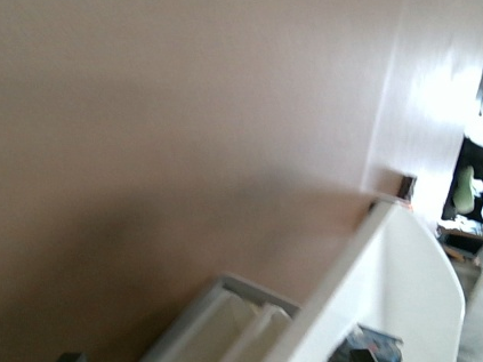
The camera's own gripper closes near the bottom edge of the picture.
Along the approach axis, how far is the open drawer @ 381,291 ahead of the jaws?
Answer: Approx. 9.4in
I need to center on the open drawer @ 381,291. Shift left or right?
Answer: Right
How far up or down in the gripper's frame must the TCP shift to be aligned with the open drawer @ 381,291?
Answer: 1.9in down
